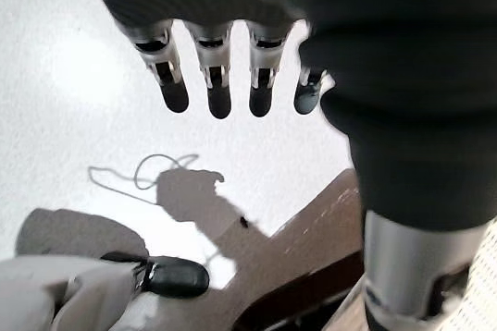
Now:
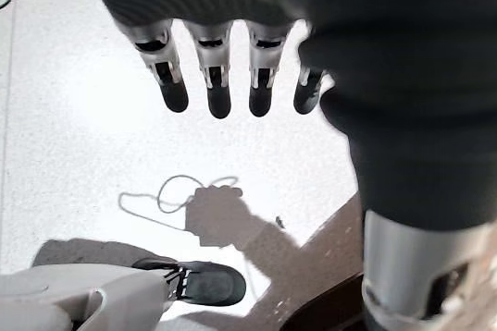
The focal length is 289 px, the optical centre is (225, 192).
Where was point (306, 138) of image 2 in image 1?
[273, 143]
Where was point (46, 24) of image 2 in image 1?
[15, 9]
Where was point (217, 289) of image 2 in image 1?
[181, 282]
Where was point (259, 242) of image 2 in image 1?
[224, 239]
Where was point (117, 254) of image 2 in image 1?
[85, 247]
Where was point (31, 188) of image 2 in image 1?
out of view
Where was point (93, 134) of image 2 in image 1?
[63, 128]
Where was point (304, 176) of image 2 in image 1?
[268, 178]
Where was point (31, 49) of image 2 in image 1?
out of view
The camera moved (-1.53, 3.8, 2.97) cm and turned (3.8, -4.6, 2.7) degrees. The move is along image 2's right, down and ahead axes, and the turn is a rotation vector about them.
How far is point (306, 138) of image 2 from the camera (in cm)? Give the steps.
Same point in image 1: (273, 143)
Lens distortion: small
With the camera's turn undone = (273, 143) rotated by (-3.8, 4.6, -2.7) degrees = (295, 159)
Parallax in y = 159 - 138 = 21 px
Pixels from centre = 159 - 192 = -33 px
Depth = (focal length × move down - pixels from centre × move ahead) / parallax = (289 × 3.8 - (-33) × 2.97) / 21 = (1098.2 - (-98.01)) / 21 = 1196.21 / 21 = 57.0 cm
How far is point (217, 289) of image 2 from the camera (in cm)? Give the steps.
Same point in image 1: (181, 282)
Lens distortion: small
With the camera's turn undone = (181, 282) rotated by (-3.8, 4.6, -2.7) degrees = (209, 304)
Parallax in y = 304 - 289 = 15 px
Pixels from centre = 304 - 192 = 112 px
Depth = (focal length × move down - pixels from centre × move ahead) / parallax = (289 × 3.8 - 112 × 2.97) / 15 = (1098.2 - 332.64) / 15 = 765.56 / 15 = 51.0 cm
